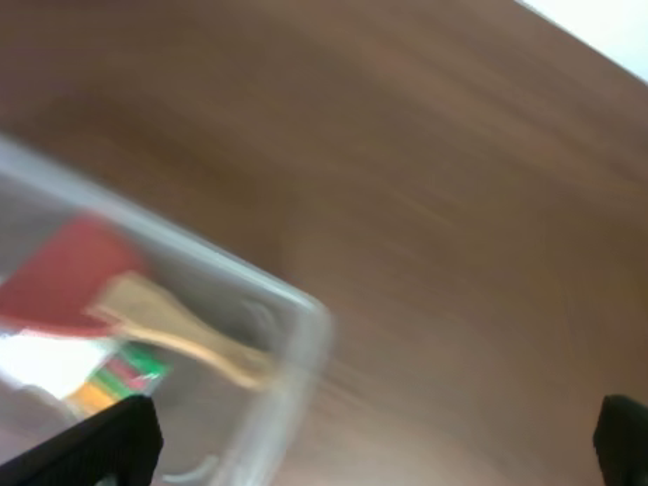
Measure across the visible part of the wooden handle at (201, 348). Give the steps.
True size ≈ 13.5 cm
Edge pixels: (105, 287), (263, 387)
Size in the image = √((263 - 105)² + (387 - 287)²) = 187 px
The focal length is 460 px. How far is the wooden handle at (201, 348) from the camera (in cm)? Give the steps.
Distance from the camera = focal length · true size / size in the image = 460 · 13.5 / 187 = 33.2 cm
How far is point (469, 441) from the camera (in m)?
0.393
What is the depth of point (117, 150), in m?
0.345
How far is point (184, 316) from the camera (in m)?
0.318
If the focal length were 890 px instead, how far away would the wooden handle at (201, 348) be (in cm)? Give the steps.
Distance from the camera = focal length · true size / size in the image = 890 · 13.5 / 187 = 64.3 cm
